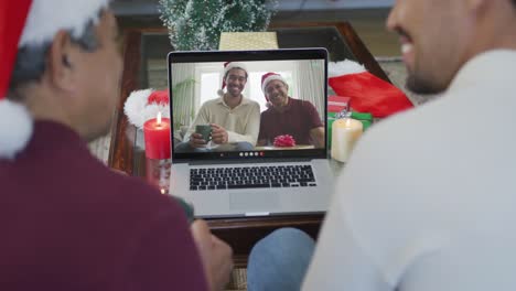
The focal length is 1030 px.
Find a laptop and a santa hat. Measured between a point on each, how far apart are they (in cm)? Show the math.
Laptop: at (251, 132), depth ~ 231.9 cm
Santa hat: at (366, 89), depth ~ 264.7 cm
Offset in the image plane ~ 31.3 cm
Depth offset = 264.7 - 231.9 = 32.8 cm
Distance = sqrt(offset in the image plane**2 + depth offset**2) = sqrt(31.3**2 + 32.8**2) = 45.3 cm
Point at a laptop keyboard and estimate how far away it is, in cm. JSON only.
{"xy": [251, 178], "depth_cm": 223.7}
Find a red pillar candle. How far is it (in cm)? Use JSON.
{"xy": [157, 138], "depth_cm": 232.5}
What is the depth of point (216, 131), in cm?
231.7
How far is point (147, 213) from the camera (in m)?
1.52
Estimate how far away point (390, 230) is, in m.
1.56
